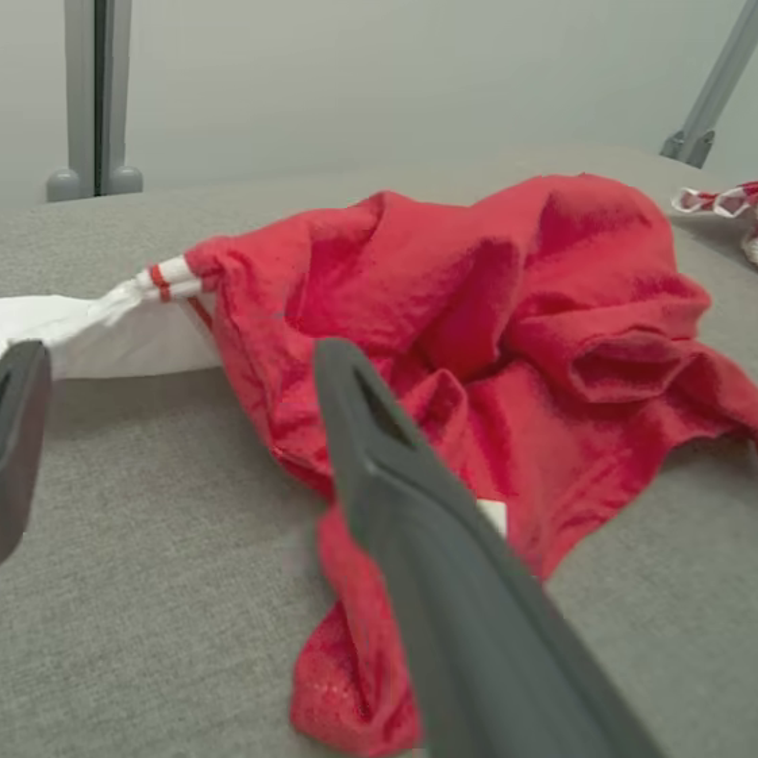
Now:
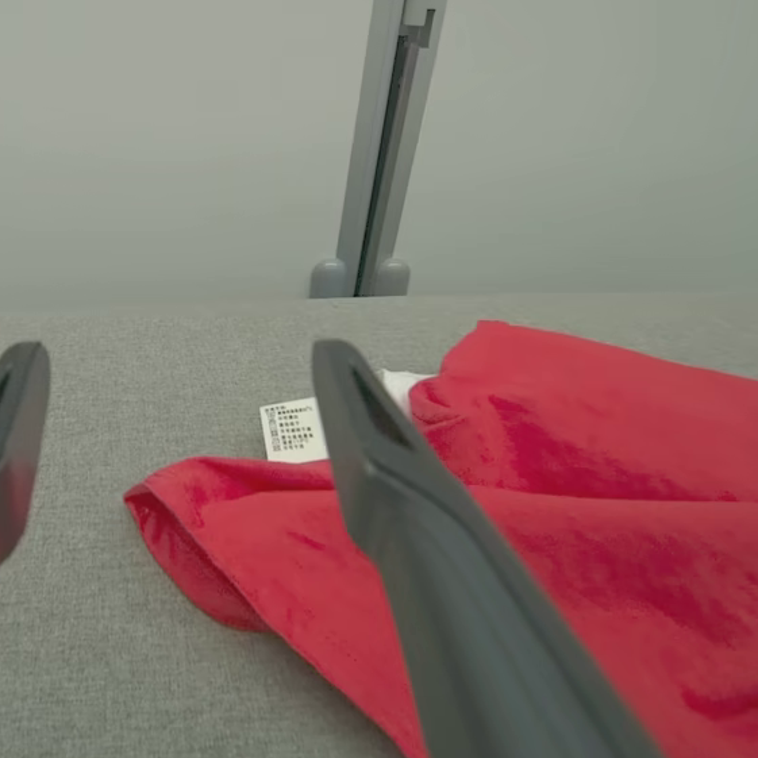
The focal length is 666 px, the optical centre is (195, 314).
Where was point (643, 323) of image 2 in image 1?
[311, 199]
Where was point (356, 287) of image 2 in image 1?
[94, 192]
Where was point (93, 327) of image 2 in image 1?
out of view
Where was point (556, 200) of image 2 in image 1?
[268, 98]
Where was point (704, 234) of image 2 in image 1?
[398, 122]
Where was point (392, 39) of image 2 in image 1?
out of view
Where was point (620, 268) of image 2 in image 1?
[333, 158]
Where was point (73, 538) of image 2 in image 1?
out of view
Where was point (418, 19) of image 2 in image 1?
out of view
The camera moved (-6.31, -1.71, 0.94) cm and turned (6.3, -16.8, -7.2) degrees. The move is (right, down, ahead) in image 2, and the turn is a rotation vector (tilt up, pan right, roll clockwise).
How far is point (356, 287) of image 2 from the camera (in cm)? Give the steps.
Match in image 1: (94, 192)
Lens distortion: small
Without the rotation = (94, 192) rotated by (-6.3, 16.8, 7.2) degrees = (302, 267)
Parallax in x = 302 - 356 = -54 px
Pixels from centre = 302 - 195 = 107 px
Depth = (focal length * move right - pixels from centre * move ahead) / parallax = (666 * (-6.31) - 107 * 0.94) / (-54) = (-4202.46 - 100.58) / (-54) = -4303.04 / (-54) = 79.7 cm
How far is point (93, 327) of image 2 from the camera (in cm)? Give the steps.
Match in image 1: out of view, so can't triangulate
Depth: about 40.1 cm
